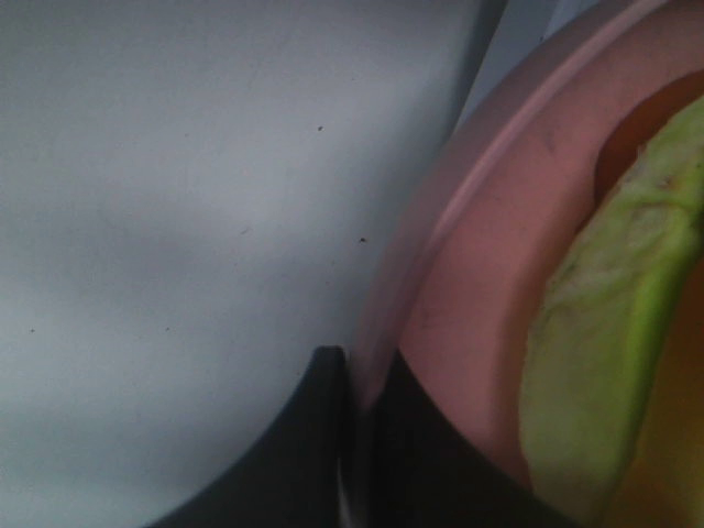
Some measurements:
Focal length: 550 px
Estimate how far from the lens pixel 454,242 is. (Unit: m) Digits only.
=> 0.111
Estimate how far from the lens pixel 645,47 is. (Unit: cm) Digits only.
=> 10.7
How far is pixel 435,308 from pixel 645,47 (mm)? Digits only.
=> 65
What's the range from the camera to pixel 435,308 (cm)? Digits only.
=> 11.4
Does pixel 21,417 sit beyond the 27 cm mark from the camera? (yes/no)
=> No.
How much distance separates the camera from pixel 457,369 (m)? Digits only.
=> 0.121
